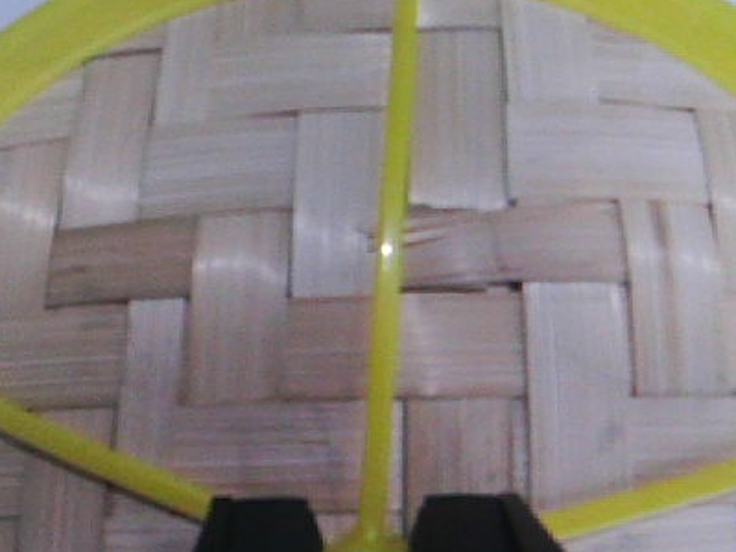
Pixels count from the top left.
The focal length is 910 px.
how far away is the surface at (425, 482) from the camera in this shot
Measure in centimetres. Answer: About 12.8 centimetres.
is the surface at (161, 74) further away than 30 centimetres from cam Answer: No.
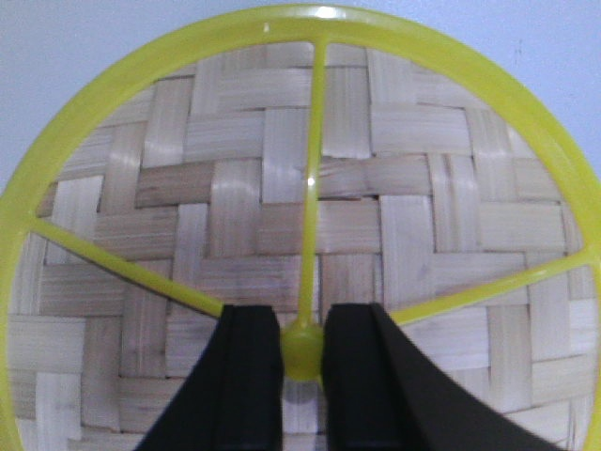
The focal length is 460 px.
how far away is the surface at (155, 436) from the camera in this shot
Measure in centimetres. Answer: About 7.3 centimetres.
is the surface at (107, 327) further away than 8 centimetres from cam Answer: Yes.
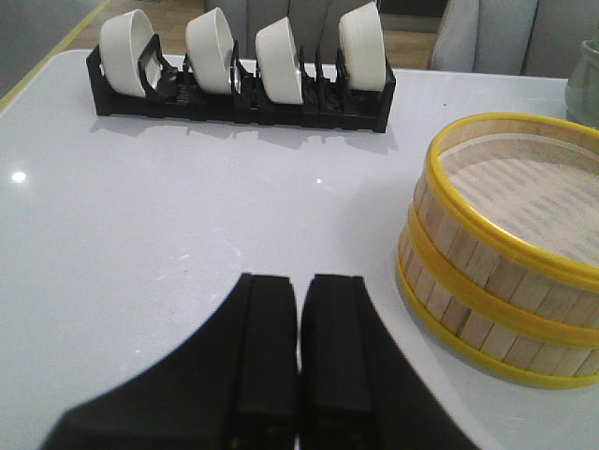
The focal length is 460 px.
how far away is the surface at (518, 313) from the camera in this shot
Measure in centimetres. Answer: About 33.0 centimetres.
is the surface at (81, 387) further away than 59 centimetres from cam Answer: No.
